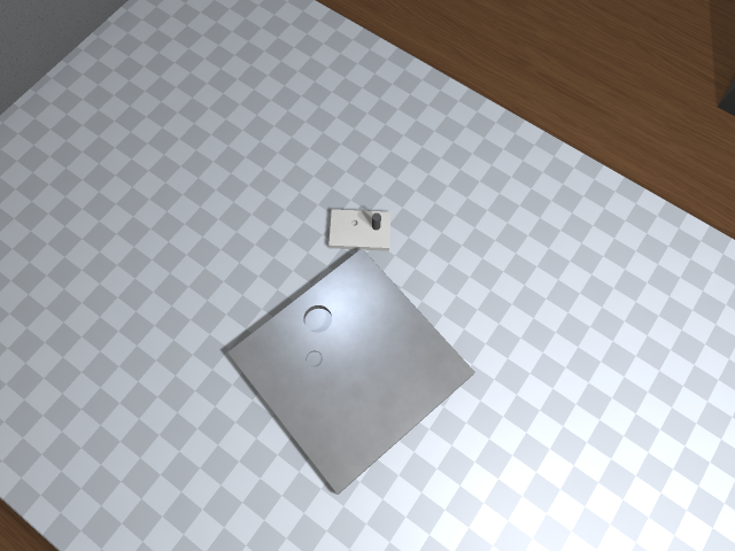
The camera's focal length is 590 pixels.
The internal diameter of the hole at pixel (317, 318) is 0.035 m.
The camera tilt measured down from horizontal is 70 degrees.
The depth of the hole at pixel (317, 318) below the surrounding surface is 0.014 m.
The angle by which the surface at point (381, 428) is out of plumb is 90 degrees.
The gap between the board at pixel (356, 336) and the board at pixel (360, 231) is 0.005 m.
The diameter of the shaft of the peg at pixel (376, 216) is 0.012 m.
